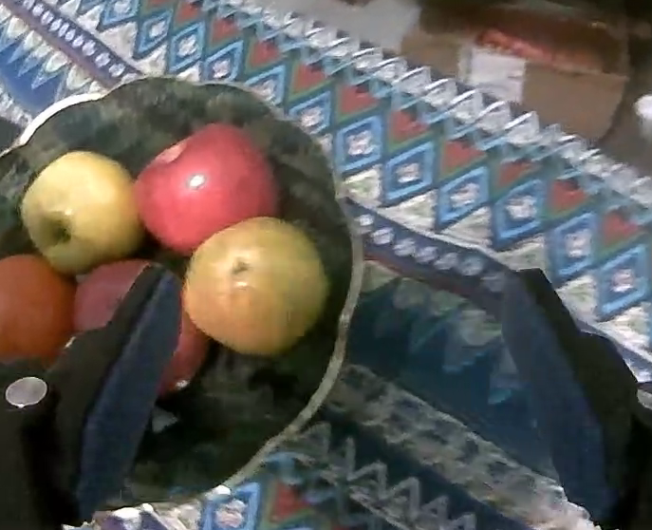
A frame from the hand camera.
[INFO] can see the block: nope
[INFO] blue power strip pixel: no blue power strip visible
[INFO] Distance (the dark patterned bowl seen at (342,224), the spot at pixel (581,411)) (centimeters): 20.5
[INFO] lens-to-spot at pixel (566,502) distance (centimeters): 25.7
